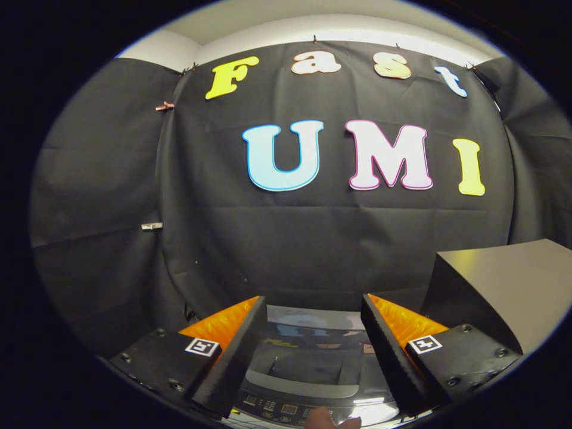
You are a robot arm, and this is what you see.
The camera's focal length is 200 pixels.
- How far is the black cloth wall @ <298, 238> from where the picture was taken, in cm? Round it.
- 71 centimeters.
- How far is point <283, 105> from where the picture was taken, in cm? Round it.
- 69 centimeters.
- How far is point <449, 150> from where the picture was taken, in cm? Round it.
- 57 centimeters.
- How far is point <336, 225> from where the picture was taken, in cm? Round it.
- 68 centimeters.
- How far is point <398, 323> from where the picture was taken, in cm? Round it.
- 8 centimeters.
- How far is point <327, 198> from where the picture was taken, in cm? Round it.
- 69 centimeters.
